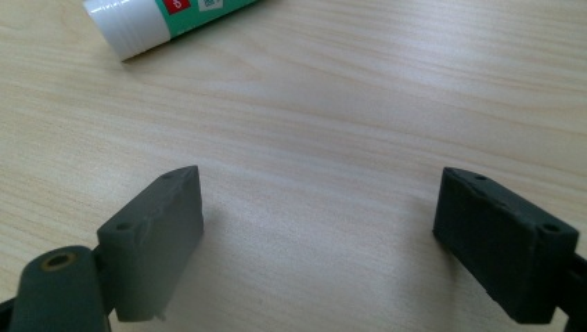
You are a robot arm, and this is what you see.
1. Depth estimate for the glue stick near (159, 17), please. In mm, please.
131 millimetres
2. What depth does the camera see the spot at (382, 93) at in mm?
134 millimetres
3. Estimate the real-world distance between the spot at (223, 174) and the glue stick near (159, 17). In mm, please.
78 millimetres
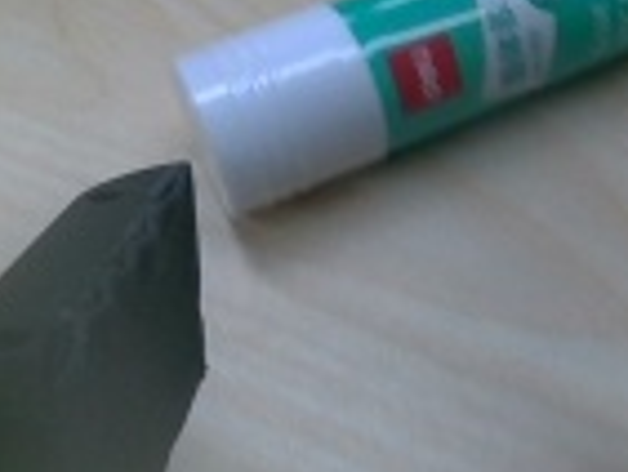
4. Depth estimate for the glue stick near (465, 37), please. In mm, please.
144 millimetres
5. What depth does the camera see the spot at (184, 126) at in mm?
168 millimetres
6. Estimate the real-world distance between the glue stick near (465, 37) and the spot at (184, 126). In mm, please.
52 millimetres
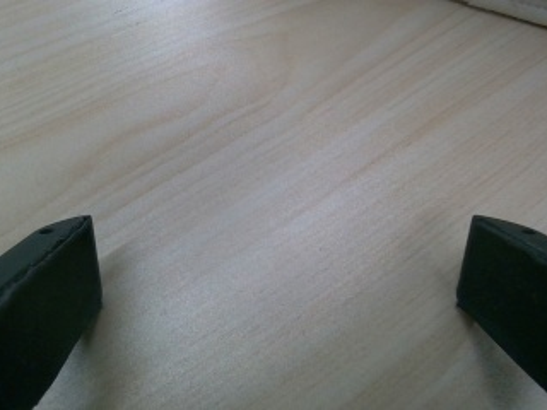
7. Depth estimate for the spot at (416, 330), please. In mm, please.
102 millimetres
8. What depth does the camera see the spot at (129, 82) at in mm?
133 millimetres
9. Estimate the real-world distance between the spot at (416, 330) and the spot at (250, 250). In mm, please.
50 millimetres
